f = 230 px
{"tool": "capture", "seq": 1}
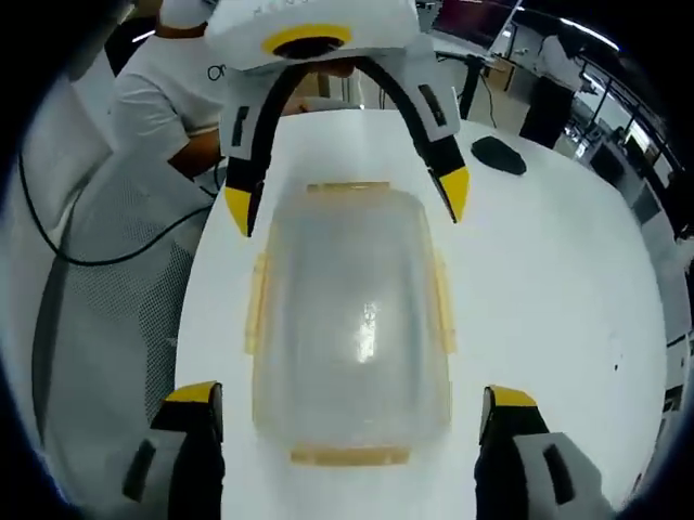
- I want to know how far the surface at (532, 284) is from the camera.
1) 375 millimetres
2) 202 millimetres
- 2
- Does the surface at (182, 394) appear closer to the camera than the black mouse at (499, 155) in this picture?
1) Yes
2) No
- 1
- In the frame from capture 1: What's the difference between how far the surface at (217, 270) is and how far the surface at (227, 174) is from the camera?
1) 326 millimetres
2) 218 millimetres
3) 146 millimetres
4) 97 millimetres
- 4
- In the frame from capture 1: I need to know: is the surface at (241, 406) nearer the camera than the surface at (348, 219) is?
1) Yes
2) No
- 1
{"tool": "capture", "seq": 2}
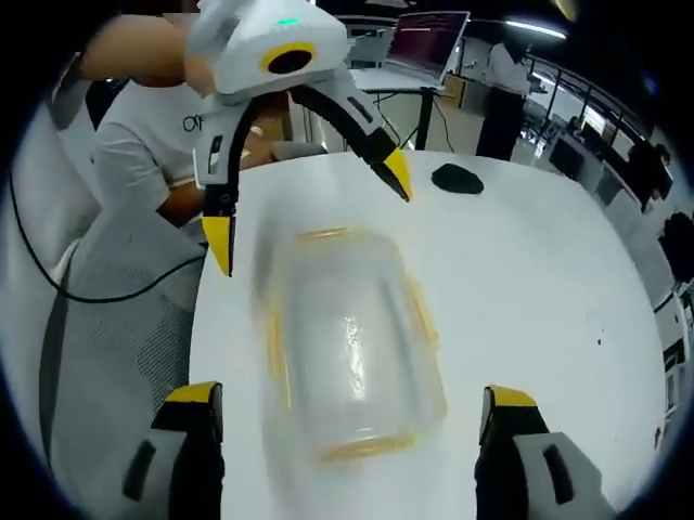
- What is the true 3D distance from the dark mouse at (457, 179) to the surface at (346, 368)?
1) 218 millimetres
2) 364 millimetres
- 2
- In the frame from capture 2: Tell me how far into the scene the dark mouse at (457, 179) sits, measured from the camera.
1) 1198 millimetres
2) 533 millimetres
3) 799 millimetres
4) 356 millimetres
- 4
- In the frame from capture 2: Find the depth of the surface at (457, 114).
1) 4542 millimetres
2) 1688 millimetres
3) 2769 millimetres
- 3
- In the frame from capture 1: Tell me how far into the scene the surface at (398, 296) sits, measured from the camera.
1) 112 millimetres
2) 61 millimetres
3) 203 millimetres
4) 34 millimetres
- 3
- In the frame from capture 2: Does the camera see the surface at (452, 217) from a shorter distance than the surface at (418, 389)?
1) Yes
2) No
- 2
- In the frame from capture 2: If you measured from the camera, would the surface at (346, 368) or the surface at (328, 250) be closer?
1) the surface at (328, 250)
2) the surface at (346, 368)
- 2
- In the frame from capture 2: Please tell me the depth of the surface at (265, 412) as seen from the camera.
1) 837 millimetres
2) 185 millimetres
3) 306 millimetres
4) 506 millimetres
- 2
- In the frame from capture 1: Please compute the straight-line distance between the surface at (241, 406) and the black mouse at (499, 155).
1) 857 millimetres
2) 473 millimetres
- 2
